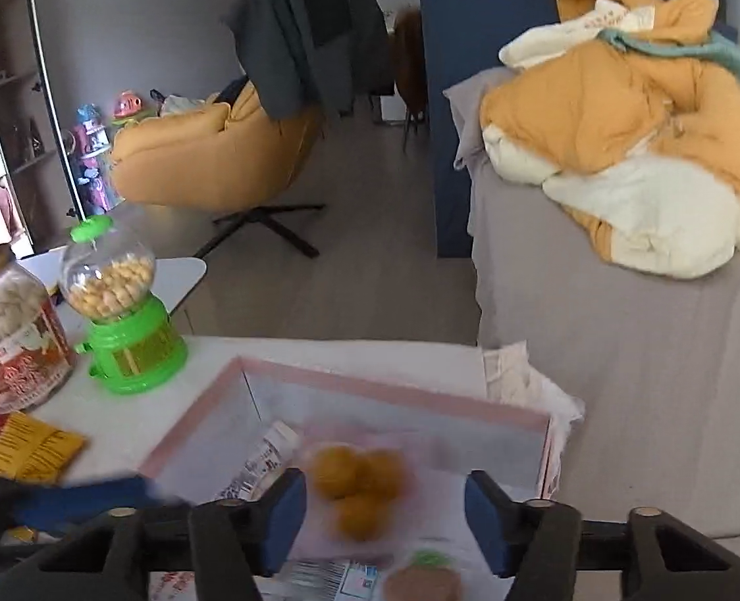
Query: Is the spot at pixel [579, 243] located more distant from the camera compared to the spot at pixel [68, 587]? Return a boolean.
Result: True
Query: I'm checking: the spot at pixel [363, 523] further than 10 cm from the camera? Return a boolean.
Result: True
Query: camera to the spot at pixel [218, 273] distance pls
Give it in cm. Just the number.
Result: 178.6
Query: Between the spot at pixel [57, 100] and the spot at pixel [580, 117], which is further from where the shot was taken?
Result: spot at pixel [57, 100]
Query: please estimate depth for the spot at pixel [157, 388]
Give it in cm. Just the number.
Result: 39.2
